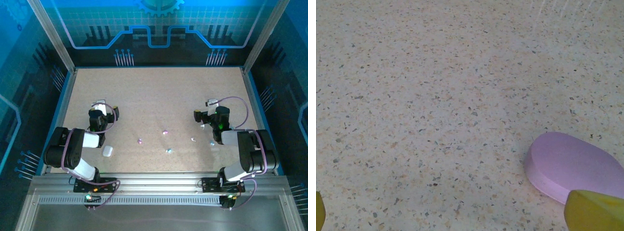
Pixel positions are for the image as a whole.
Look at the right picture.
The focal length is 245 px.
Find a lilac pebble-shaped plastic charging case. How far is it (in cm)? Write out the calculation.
Location: (576, 170)
Edge pixels: (562, 203), (591, 144)
Apparent span = √((591 − 562)² + (203 − 144)²) = 66 px
Real span ≈ 4.4 cm
Depth = focal length × real span / apparent span = 245 × 4.4 / 66 = 16.3 cm
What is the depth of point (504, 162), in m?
0.18
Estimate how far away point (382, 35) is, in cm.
26.7
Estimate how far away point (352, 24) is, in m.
0.28
